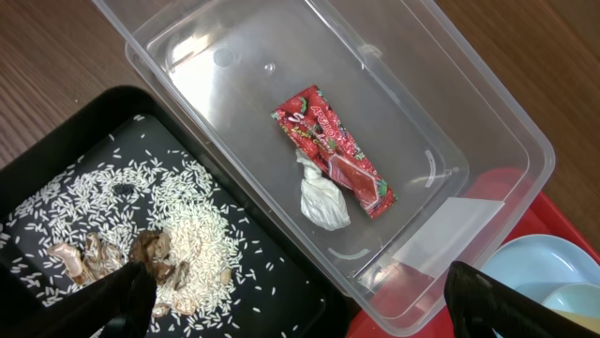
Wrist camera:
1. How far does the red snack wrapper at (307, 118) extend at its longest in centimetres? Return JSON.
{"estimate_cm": 13.5}
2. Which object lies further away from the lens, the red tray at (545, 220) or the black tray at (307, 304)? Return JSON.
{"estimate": "red tray"}
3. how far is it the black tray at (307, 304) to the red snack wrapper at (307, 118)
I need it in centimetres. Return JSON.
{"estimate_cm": 17.1}
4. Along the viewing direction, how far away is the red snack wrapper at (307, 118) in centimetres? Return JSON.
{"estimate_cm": 28.1}
